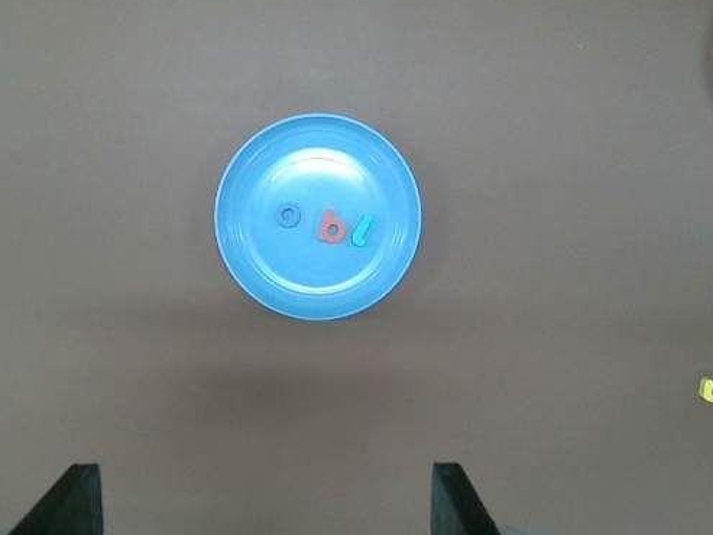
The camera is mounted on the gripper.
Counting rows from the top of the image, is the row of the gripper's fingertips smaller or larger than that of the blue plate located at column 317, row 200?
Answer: Larger.
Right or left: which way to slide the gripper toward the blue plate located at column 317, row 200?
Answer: Right.
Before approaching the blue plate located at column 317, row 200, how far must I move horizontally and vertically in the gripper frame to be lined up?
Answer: Right 0.9 inches / up 3.5 inches.
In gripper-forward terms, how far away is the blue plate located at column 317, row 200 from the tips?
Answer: 15.5 inches.
